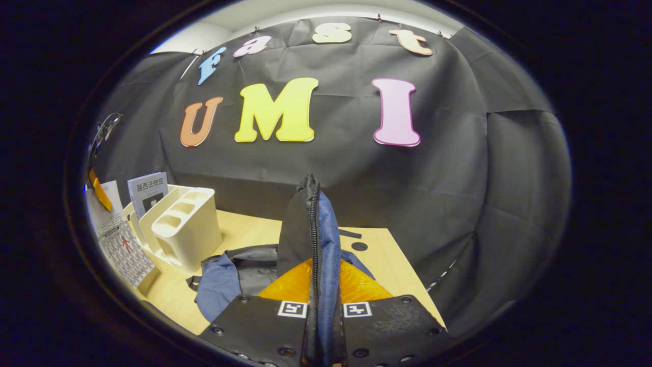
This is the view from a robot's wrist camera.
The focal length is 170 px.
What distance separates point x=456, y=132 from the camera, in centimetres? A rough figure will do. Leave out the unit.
43

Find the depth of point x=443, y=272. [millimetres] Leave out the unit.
589

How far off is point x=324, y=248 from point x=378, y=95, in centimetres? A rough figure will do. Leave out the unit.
61

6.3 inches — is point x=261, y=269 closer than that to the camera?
No.

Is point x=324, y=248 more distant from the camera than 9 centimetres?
Yes.

